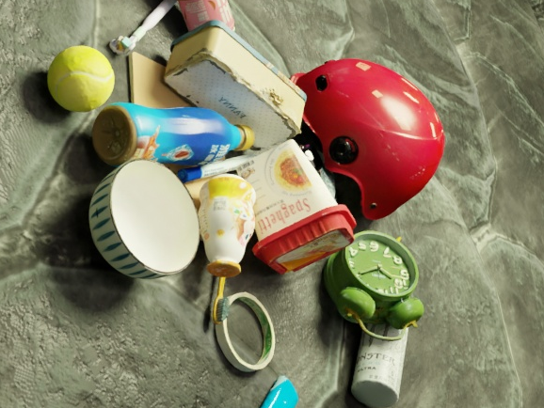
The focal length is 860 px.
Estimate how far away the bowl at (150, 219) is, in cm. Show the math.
Edge pixels: (144, 160), (144, 279)
Actual span ≈ 11.6 cm
Apparent span = 279 - 160 = 119 px
Distance from the camera = focal length × actual span / apparent span = 860 × 11.6 / 119 = 83.8 cm
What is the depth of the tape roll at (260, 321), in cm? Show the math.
Edge pixels: (245, 292), (245, 372)
Actual span ≈ 8.8 cm
Apparent span = 372 - 292 = 80 px
Distance from the camera = focal length × actual span / apparent span = 860 × 8.8 / 80 = 94.6 cm
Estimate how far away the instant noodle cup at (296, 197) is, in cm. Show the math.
Edge pixels: (255, 155), (318, 260)
Actual span ≈ 14.3 cm
Apparent span = √((318 - 255)² + (260 - 155)²) = 122 px
Distance from the camera = focal length × actual span / apparent span = 860 × 14.3 / 122 = 100.8 cm
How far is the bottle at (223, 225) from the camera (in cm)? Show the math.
Edge pixels: (228, 174), (225, 277)
Actual span ≈ 11.2 cm
Apparent span = √((228 - 225)² + (277 - 174)²) = 103 px
Distance from the camera = focal length × actual span / apparent span = 860 × 11.2 / 103 = 93.5 cm
